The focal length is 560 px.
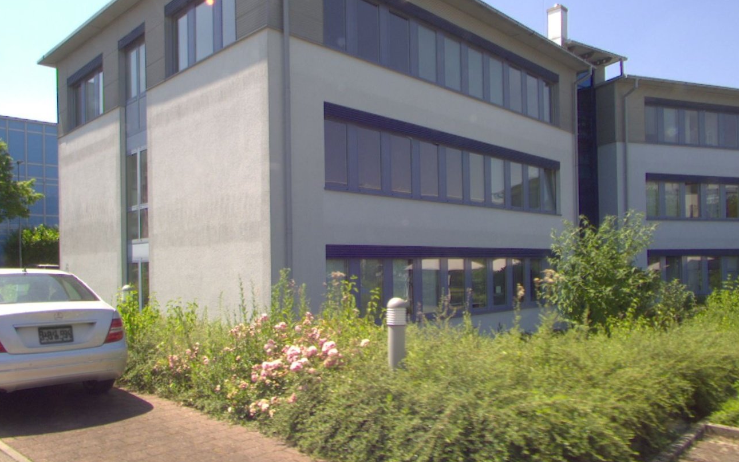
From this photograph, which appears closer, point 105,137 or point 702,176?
point 105,137

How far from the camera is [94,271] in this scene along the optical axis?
18485 millimetres

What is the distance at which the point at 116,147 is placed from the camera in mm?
17347

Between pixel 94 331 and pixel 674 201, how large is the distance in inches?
1046

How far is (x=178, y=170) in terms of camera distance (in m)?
14.6

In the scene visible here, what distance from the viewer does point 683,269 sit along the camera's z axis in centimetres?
2637

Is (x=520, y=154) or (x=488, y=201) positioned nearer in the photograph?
(x=488, y=201)

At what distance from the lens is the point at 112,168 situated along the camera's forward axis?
17519 mm

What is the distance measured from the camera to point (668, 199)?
2631cm

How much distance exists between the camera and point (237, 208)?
12694 millimetres

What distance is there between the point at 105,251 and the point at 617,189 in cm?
2054

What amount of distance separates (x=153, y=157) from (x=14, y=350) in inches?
448

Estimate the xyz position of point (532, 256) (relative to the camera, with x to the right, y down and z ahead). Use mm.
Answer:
(5621, 861, 20138)

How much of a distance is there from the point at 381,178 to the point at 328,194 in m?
2.17

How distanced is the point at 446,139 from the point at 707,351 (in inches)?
442

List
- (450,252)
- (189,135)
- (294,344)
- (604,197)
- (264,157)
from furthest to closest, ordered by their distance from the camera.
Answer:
(604,197)
(450,252)
(189,135)
(264,157)
(294,344)

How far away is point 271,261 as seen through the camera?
1180cm

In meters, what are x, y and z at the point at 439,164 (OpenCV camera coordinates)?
(1.99, -1.84, 16.64)

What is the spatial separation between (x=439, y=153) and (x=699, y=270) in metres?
21.2

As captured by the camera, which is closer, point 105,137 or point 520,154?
point 105,137

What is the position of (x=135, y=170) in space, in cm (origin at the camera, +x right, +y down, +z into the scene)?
(-745, -185, 1742)

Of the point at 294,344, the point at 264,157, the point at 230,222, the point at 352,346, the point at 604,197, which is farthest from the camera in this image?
the point at 604,197

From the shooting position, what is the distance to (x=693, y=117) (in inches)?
1143
